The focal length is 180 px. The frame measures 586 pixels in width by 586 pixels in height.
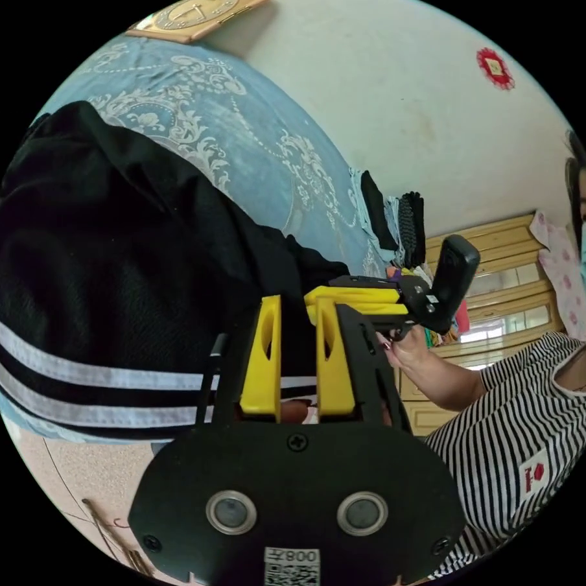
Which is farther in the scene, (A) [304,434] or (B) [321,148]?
(B) [321,148]

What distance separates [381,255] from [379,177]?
66.8cm

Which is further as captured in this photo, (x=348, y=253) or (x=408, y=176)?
(x=408, y=176)

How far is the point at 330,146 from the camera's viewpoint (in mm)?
840

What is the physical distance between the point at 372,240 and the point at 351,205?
9.16 inches

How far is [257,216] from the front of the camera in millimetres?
327

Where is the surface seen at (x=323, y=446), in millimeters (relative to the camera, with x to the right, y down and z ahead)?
(9, 47, 43)

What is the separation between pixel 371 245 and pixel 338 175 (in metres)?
0.405

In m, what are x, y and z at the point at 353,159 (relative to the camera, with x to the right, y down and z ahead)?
(0.407, -0.933, 1.031)

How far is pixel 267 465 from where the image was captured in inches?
1.50

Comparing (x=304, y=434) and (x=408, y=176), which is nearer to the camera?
(x=304, y=434)

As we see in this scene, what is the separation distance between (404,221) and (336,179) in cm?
73.2

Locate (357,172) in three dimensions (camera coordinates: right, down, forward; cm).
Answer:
(40.4, -78.3, 98.8)

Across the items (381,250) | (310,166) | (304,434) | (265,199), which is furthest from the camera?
(381,250)

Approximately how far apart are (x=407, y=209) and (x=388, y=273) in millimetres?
591

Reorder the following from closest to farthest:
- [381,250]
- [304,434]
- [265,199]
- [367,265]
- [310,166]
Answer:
[304,434] → [265,199] → [310,166] → [367,265] → [381,250]

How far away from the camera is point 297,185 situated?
0.472 metres

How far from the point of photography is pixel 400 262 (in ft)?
3.991

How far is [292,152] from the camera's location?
1.634ft

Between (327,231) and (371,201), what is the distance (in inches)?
24.15

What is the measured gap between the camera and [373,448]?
0.040 meters

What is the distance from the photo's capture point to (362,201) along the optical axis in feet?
2.969

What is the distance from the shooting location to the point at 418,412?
5.175ft
